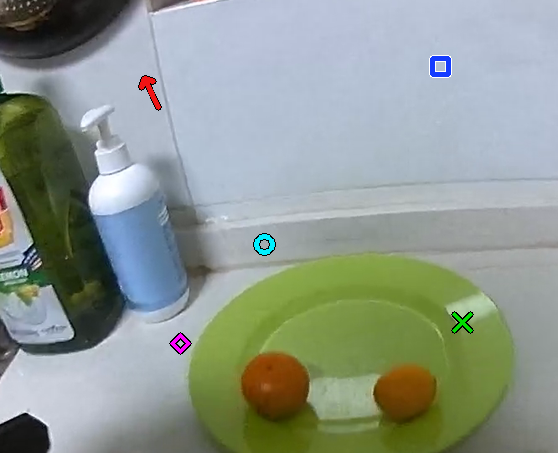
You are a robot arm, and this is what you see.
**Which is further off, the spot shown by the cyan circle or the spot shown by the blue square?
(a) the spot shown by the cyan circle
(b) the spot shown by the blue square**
a

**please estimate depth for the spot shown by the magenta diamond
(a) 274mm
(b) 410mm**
b

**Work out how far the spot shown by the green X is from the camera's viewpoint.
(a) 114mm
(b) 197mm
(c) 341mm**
c

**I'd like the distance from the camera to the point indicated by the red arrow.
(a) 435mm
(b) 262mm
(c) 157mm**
a

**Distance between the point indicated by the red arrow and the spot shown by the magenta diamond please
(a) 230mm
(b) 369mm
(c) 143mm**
a

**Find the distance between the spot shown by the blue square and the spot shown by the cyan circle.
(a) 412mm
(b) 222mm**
b

